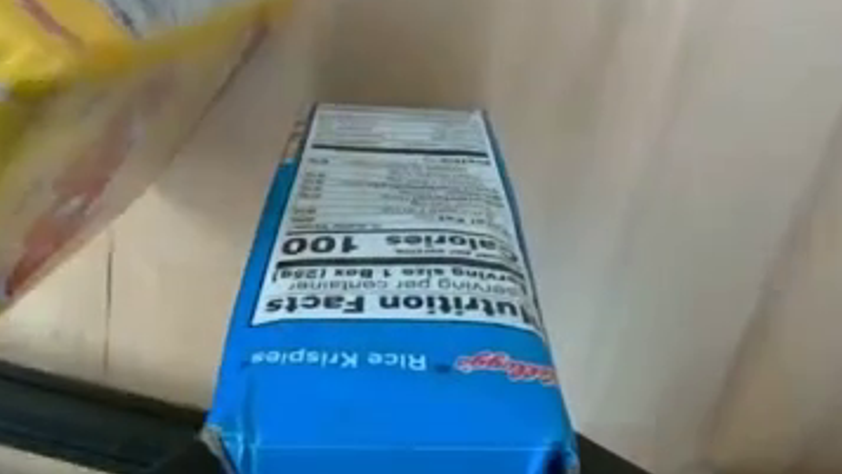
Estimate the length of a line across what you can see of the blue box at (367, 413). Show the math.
Actual size ≈ 3.7 cm
Edges: (208, 413), (567, 413)
Apparent size = 567 - 208 = 359 px
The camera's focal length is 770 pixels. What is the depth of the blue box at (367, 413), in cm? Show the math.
Distance = focal length * actual size / apparent size = 770 * 3.7 / 359 = 7.9 cm
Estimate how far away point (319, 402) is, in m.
0.079
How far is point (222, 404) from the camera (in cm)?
8.2
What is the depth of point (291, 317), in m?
0.091
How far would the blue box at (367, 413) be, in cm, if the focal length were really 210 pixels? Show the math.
Distance = focal length * actual size / apparent size = 210 * 3.7 / 359 = 2.2 cm
